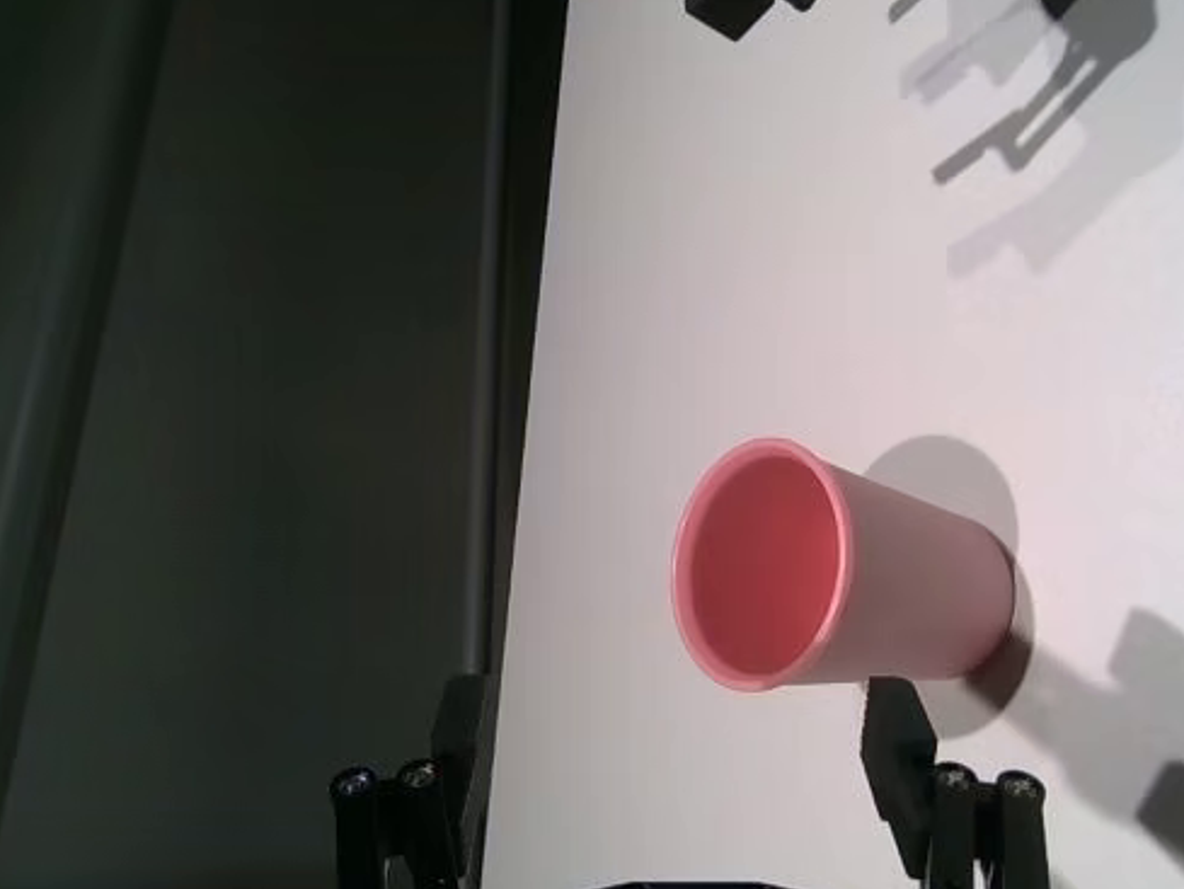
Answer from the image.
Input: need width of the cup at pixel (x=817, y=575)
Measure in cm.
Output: 5.4 cm
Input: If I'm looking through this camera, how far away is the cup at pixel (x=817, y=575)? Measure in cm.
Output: 29.7 cm
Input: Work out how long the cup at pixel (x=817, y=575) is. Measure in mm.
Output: 99 mm
